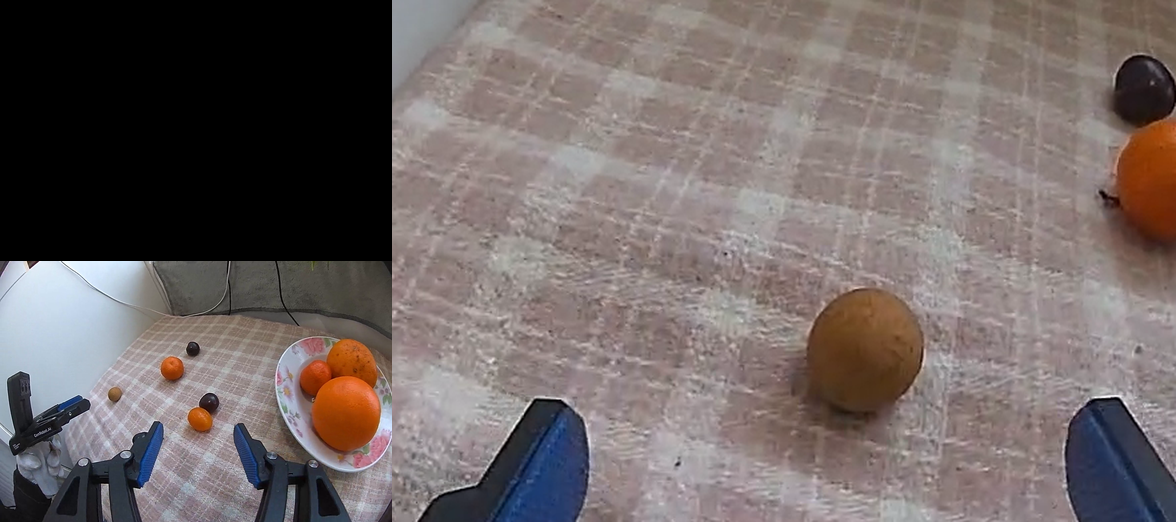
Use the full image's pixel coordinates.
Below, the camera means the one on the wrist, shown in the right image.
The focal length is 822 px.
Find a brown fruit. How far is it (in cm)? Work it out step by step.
Position in the image: (866, 350)
Edge pixels: (864, 288), (864, 416)
Size in the image = 416 - 288 = 128 px
Real size ≈ 2.8 cm
Depth = focal length · real size / size in the image = 822 · 2.8 / 128 = 18.0 cm
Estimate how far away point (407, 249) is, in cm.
18.1
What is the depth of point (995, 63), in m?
0.290
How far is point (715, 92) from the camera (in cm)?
24.8
